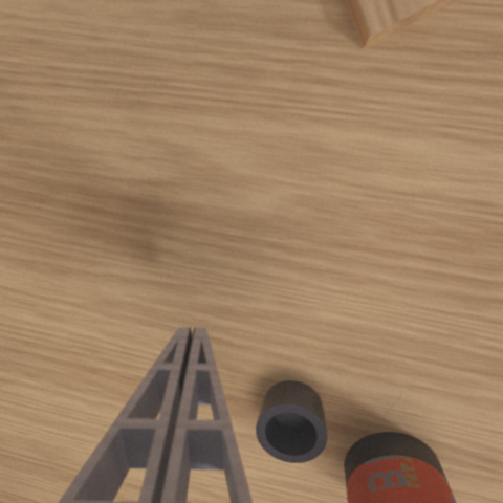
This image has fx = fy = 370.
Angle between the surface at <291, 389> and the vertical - 5 degrees
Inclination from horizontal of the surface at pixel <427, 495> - 90 degrees
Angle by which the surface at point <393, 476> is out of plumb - 0 degrees
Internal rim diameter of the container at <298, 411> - 24 millimetres
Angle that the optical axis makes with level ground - 72 degrees
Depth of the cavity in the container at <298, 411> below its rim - 17 millimetres
